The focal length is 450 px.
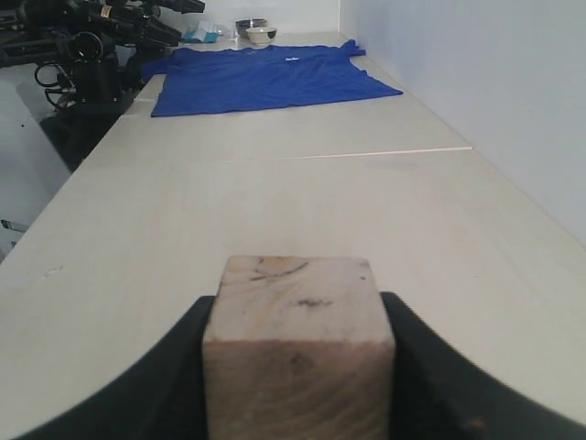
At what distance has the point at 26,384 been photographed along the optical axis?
39.1 centimetres

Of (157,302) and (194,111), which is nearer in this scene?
(157,302)

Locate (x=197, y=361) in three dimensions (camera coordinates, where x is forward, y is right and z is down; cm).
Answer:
(8.9, -1.8, 3.1)

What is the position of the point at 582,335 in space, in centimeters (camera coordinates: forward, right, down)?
(42.0, 26.9, 12.2)

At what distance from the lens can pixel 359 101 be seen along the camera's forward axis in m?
1.07

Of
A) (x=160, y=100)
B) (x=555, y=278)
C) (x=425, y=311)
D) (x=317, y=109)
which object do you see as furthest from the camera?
(x=160, y=100)

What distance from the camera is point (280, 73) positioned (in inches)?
52.35

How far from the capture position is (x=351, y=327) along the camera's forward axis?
9.3cm

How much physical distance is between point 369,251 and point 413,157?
11.73 inches

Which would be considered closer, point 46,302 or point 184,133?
point 46,302

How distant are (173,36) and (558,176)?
86.3 centimetres

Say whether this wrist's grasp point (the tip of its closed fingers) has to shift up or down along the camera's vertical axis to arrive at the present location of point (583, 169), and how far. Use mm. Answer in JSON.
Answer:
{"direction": "up", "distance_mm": 73}

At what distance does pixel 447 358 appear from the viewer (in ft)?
0.27

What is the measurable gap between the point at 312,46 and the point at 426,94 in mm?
770

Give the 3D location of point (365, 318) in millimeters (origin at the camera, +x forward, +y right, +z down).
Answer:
(96, 16, 25)

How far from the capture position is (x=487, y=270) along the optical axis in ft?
1.66

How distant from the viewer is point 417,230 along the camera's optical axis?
0.58 meters

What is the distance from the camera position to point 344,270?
0.12 meters

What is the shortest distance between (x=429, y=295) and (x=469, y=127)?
0.45 m

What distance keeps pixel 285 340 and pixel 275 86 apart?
3.860ft

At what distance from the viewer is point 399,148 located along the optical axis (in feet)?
2.68

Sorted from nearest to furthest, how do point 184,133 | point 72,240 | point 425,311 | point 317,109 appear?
point 425,311, point 72,240, point 184,133, point 317,109

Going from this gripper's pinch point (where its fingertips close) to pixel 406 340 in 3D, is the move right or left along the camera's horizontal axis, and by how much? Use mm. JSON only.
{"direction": "right", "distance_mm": 21}

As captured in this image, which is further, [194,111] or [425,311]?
[194,111]

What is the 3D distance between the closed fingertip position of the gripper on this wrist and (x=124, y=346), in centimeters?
35.8

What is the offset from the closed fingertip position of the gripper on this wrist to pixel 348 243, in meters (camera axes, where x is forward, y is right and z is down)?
(0.440, 0.069, 0.017)

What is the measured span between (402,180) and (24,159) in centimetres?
103.3
